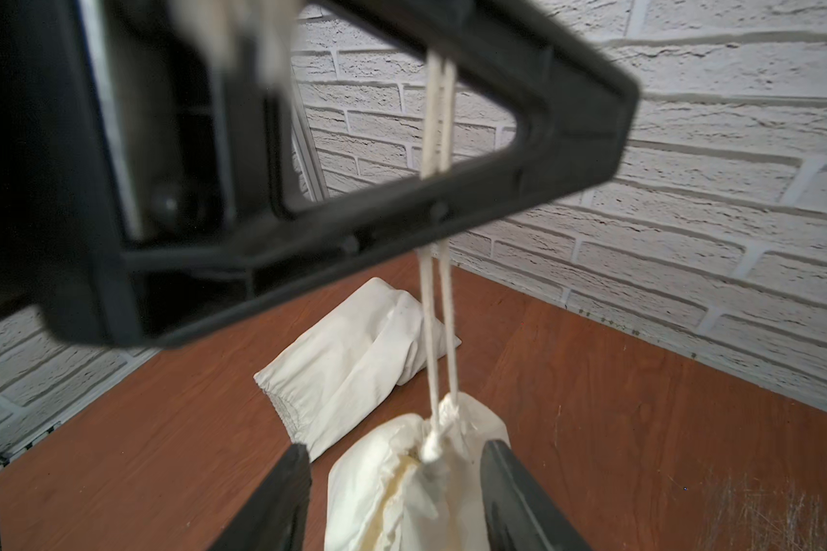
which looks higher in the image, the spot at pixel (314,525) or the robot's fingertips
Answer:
the robot's fingertips
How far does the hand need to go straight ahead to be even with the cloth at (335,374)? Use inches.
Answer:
11.1 inches
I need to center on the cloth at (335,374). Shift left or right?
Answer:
left
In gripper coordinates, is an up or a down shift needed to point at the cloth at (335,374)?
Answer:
down
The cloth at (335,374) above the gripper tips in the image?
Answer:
yes
